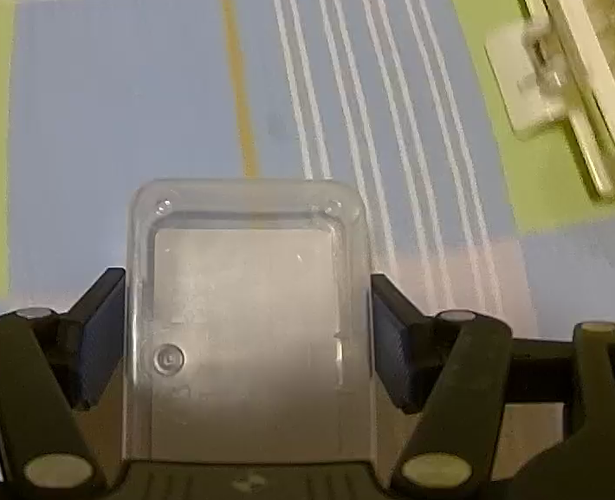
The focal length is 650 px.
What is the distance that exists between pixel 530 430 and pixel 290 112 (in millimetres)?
111

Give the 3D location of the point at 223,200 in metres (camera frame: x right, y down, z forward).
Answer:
(-0.017, -0.010, 0.129)

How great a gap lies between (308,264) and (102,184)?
0.228ft

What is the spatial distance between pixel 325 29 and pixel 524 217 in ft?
0.27

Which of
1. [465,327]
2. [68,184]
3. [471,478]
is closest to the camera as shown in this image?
[471,478]

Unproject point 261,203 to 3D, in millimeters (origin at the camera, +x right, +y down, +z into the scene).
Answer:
(-9, -9, 130)

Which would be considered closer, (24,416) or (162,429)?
(24,416)

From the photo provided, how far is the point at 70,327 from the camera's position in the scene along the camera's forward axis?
0.332 feet

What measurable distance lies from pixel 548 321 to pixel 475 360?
0.302 ft

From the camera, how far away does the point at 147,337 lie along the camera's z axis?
0.12 metres

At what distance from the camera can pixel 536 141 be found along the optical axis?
0.603ft

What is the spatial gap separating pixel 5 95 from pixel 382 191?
0.11m

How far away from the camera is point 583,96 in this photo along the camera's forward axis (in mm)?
168

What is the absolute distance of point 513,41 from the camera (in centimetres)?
18.2

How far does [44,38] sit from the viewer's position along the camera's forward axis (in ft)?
0.57

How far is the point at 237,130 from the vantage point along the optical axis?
174 millimetres

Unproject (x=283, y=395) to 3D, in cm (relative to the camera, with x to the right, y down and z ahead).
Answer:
(-0.4, 2.8, 12.1)

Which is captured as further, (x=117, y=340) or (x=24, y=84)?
(x=24, y=84)

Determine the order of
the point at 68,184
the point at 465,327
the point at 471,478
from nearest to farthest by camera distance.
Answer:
the point at 471,478 < the point at 465,327 < the point at 68,184

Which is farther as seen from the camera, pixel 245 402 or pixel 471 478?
pixel 245 402

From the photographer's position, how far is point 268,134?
0.17m

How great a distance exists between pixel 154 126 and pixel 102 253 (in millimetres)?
38

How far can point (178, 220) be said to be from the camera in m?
0.13
